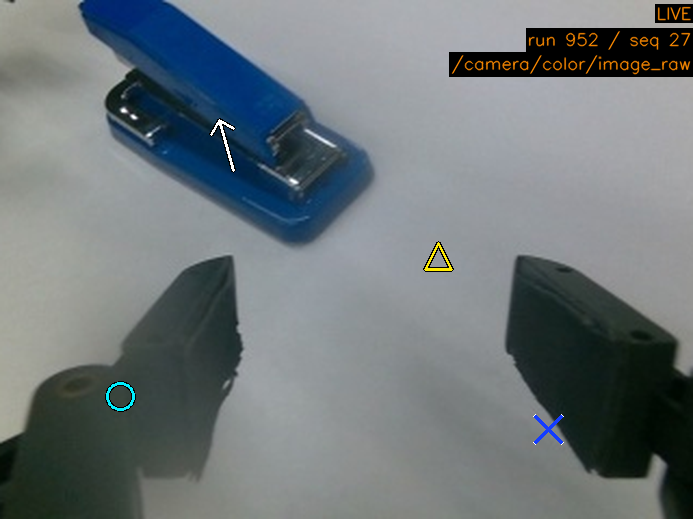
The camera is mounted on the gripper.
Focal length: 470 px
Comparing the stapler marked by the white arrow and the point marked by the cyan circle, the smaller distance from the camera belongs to the point marked by the cyan circle.
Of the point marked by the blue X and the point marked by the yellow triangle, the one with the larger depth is the point marked by the yellow triangle.
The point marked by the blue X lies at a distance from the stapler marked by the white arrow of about 147 millimetres.
